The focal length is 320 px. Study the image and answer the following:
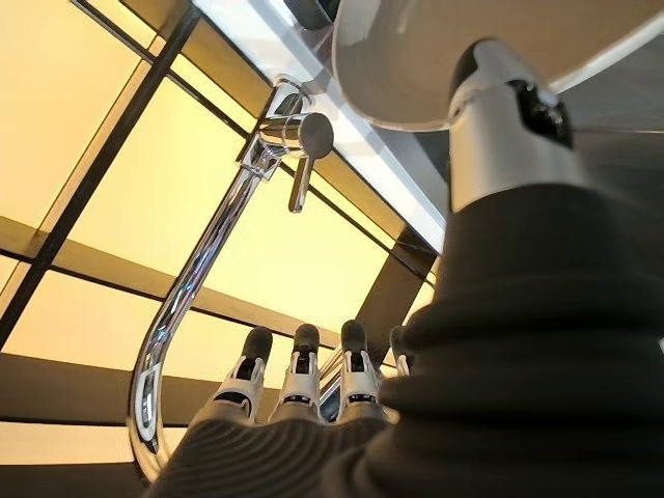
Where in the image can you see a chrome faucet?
[223,233]

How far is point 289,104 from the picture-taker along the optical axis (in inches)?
13.43
